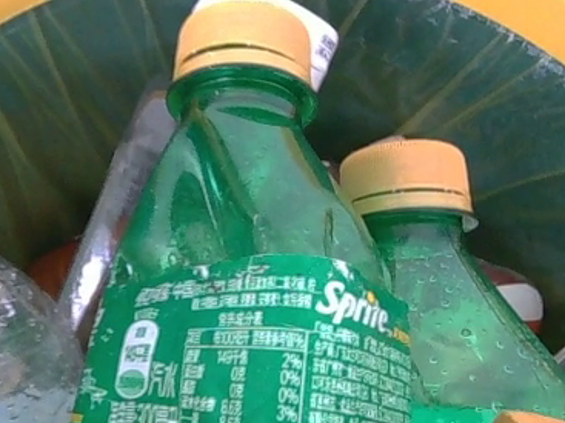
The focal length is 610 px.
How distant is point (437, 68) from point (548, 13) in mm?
38

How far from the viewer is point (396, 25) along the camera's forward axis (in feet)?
0.66

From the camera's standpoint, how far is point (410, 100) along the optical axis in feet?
0.74

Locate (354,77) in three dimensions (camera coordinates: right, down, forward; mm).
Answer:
(25, -48, 225)

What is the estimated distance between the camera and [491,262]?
0.23 meters

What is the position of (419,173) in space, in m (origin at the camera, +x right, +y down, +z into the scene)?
(0.029, -0.008, 0.134)

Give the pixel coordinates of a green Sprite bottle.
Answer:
(236, 317)

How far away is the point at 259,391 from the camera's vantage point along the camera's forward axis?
9.1cm

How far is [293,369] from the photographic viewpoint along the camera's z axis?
0.303 ft

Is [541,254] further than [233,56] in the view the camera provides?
Yes

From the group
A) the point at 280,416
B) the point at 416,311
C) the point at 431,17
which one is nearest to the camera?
the point at 280,416

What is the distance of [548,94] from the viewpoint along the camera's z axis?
19.5 cm

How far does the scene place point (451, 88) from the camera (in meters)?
0.21

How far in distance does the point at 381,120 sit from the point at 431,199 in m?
0.11

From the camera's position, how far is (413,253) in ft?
0.43

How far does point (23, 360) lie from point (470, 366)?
86 millimetres

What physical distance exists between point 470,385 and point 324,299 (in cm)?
3.9

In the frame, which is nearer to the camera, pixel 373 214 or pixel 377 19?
pixel 373 214
